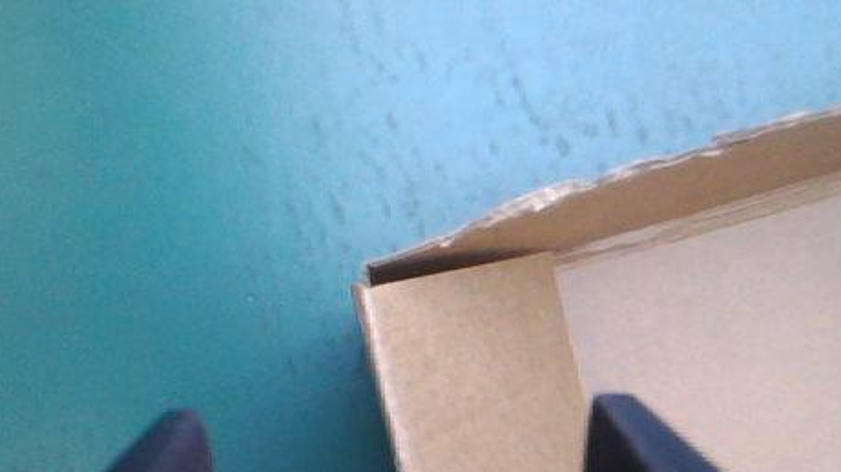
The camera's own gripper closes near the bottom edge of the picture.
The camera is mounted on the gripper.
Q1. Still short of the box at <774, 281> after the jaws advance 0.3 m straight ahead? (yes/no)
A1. No.

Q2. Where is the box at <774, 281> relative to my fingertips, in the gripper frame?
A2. Shift 13.1 cm to the right, 5.3 cm down and 18.1 cm forward.

